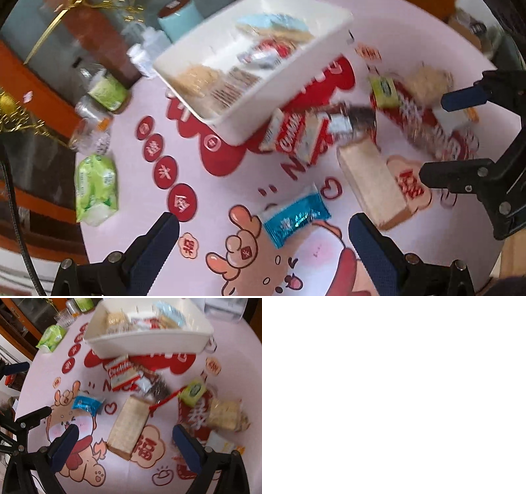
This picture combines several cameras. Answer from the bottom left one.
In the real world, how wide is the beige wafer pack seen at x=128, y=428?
about 5.7 centimeters
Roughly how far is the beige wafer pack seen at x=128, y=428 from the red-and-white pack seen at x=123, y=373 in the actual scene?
about 12.1 centimeters
